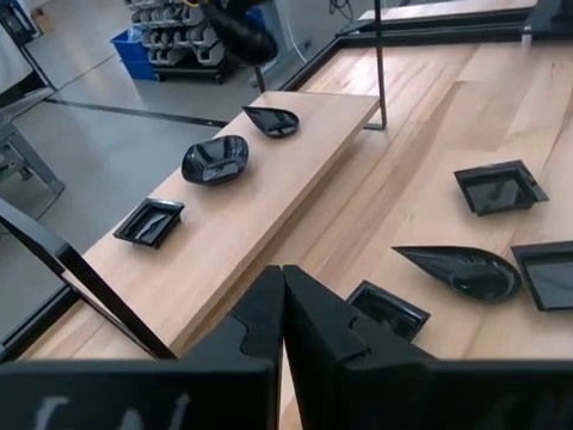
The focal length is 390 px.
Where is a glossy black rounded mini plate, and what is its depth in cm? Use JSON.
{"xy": [215, 160], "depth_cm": 48.2}
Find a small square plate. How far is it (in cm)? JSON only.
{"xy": [148, 225], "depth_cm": 44.0}
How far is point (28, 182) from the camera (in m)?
2.85
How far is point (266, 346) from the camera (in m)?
0.06
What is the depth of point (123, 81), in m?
3.91
